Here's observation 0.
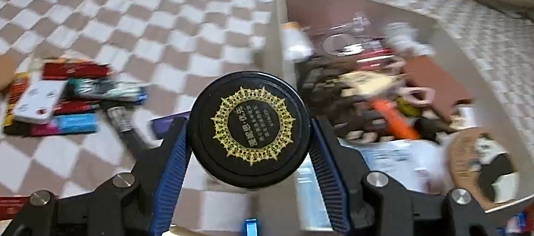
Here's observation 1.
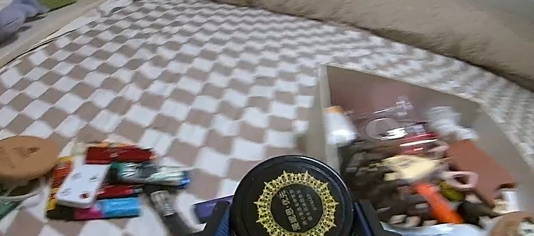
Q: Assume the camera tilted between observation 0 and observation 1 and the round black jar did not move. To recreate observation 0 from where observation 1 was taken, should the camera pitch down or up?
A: down
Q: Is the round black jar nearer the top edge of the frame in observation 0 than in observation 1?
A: yes
